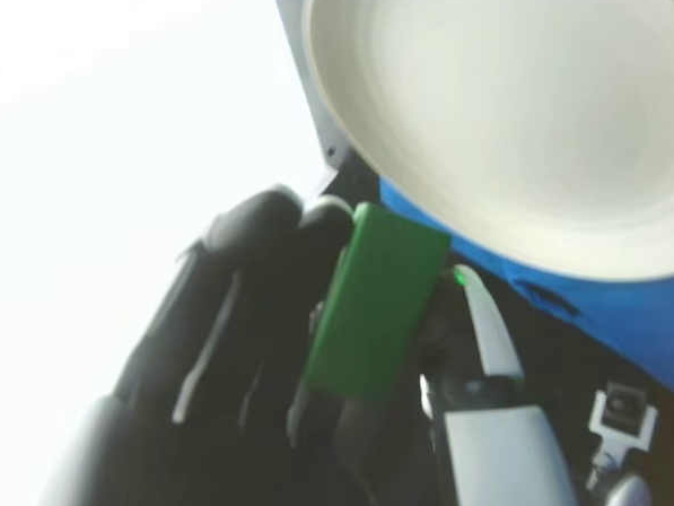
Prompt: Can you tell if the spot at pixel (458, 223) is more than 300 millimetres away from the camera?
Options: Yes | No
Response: No

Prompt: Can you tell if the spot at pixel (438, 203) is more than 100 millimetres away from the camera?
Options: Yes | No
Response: Yes

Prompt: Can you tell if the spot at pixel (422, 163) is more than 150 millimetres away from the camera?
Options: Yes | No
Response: Yes

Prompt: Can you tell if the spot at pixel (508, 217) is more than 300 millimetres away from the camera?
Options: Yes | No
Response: No

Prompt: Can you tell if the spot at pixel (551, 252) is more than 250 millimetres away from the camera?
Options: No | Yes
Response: No

